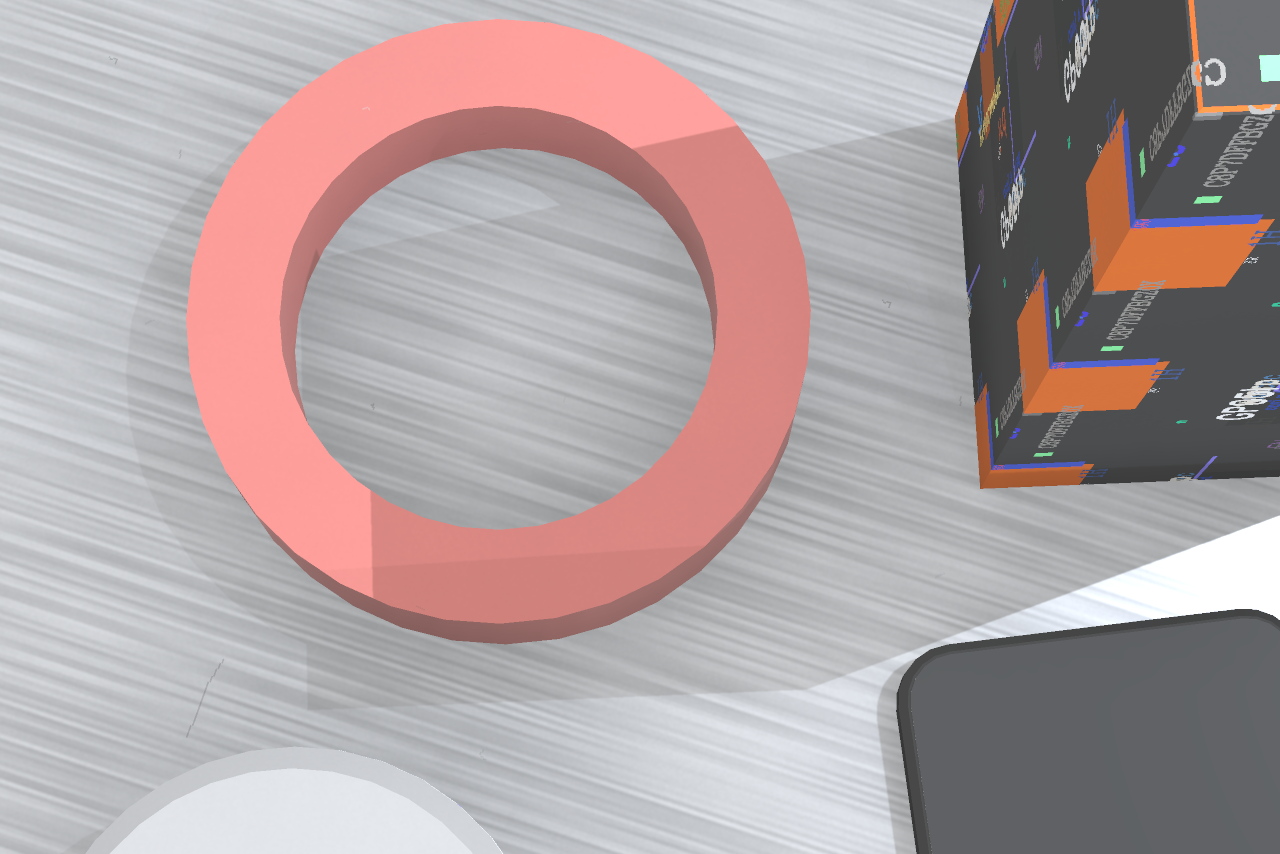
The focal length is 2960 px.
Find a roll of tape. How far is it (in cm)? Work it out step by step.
Pixel: (413, 127)
Opposite edges: (420, 631), (571, 28)
Apparent size = √((571 - 420)² + (631 - 28)²) = 622 px
True size ≈ 11.0 cm
Distance from the camera = focal length × true size / apparent size = 2960 × 11.0 / 622 = 52.3 cm
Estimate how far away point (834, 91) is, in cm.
54.8
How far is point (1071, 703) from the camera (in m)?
0.515
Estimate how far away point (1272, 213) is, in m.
0.366
